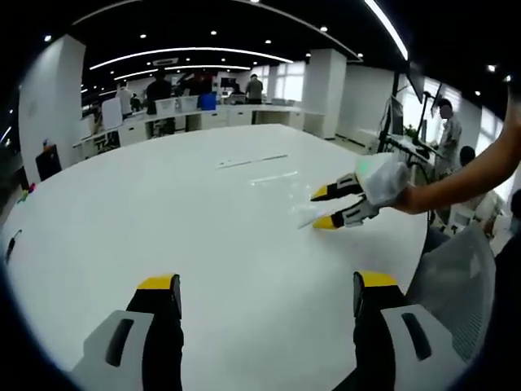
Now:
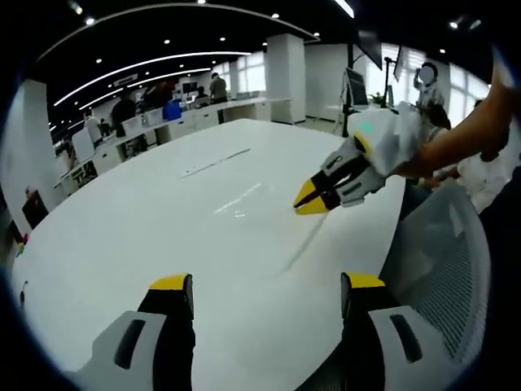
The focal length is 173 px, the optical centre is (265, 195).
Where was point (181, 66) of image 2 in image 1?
[223, 60]
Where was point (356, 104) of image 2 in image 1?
[394, 133]
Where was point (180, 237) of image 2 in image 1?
[206, 231]
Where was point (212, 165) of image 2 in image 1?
[247, 163]
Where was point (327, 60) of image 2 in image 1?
[366, 83]
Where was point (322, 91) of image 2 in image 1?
[356, 113]
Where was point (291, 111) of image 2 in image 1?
[323, 126]
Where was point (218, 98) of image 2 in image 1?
[253, 99]
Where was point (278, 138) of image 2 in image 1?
[315, 151]
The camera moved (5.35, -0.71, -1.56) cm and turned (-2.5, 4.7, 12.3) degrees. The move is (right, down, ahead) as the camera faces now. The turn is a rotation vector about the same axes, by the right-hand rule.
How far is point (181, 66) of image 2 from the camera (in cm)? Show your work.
Same point in image 1: (223, 60)
Lens distortion: too large to triangulate
Estimated depth ≈ 458.5 cm
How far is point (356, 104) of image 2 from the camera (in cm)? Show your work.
Same point in image 1: (394, 133)
Lens distortion: too large to triangulate
Estimated depth ≈ 78.0 cm
